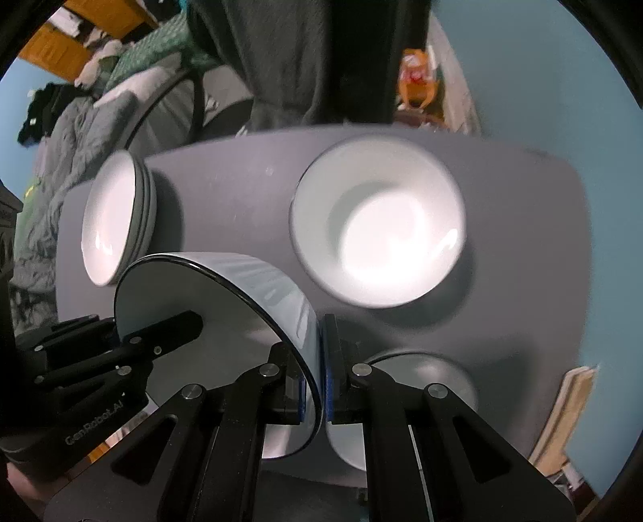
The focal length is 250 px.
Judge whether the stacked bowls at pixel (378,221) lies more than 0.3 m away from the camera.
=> no
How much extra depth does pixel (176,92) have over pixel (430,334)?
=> 0.67 m
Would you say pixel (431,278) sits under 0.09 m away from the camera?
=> no
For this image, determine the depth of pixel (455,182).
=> 0.18 m
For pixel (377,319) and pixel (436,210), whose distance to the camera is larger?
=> pixel (377,319)
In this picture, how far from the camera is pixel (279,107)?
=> 0.42 m
